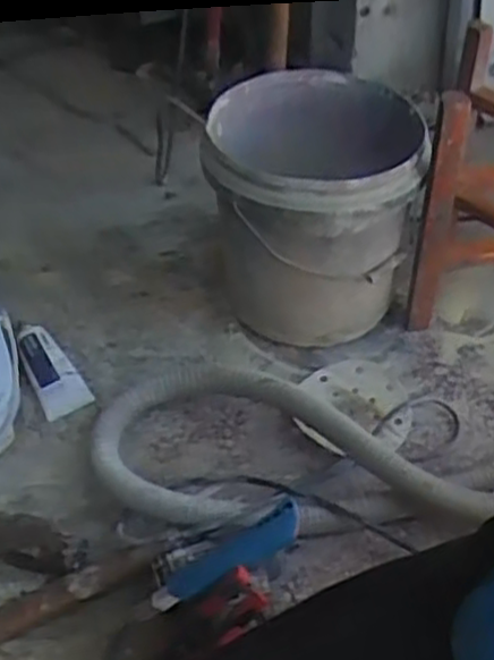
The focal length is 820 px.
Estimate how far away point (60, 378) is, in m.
0.986
